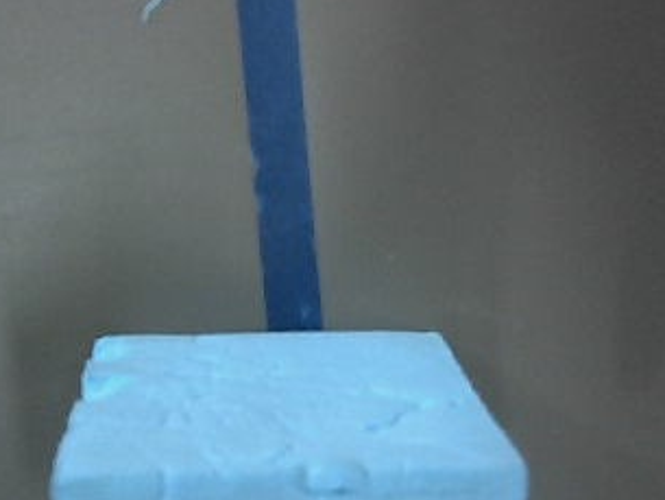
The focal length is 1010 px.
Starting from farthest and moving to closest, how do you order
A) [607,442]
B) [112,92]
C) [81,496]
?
[607,442]
[112,92]
[81,496]

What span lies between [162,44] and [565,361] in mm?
92

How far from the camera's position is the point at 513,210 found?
0.181 meters

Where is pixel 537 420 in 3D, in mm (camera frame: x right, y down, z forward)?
(37, 31, 189)

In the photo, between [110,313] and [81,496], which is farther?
[110,313]

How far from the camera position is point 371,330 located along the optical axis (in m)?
0.179

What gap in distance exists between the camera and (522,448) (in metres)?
0.190

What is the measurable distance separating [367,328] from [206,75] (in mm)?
53

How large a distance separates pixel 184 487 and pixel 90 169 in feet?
0.225

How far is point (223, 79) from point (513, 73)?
0.050 meters

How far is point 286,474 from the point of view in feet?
0.409

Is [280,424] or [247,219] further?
[247,219]

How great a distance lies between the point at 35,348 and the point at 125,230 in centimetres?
2.7

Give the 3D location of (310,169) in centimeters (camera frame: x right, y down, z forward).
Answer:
(-0.4, -1.4, 17.5)

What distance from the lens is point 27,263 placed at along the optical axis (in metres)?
0.173

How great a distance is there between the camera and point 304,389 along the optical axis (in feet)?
0.486

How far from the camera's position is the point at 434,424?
139 mm

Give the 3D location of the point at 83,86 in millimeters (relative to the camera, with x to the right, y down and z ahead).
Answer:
(-42, -28, 168)

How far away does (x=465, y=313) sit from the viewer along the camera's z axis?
0.184 metres

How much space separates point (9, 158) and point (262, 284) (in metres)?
0.049

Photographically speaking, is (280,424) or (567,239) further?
(567,239)

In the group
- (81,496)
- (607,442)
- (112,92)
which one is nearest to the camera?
(81,496)

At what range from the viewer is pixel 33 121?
0.168 m
